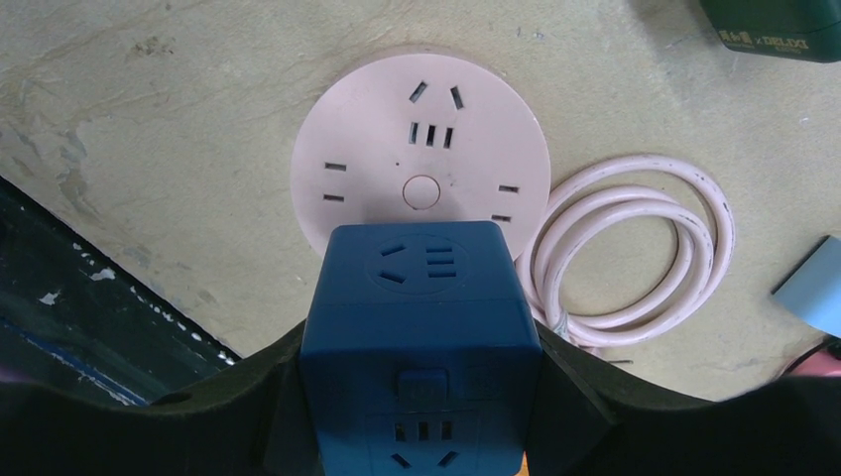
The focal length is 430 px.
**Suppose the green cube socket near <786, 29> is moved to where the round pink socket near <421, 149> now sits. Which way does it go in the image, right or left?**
Left

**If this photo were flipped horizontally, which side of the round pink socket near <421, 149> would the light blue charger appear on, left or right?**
Left

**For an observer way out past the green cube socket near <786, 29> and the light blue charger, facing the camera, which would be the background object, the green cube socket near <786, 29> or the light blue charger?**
The green cube socket

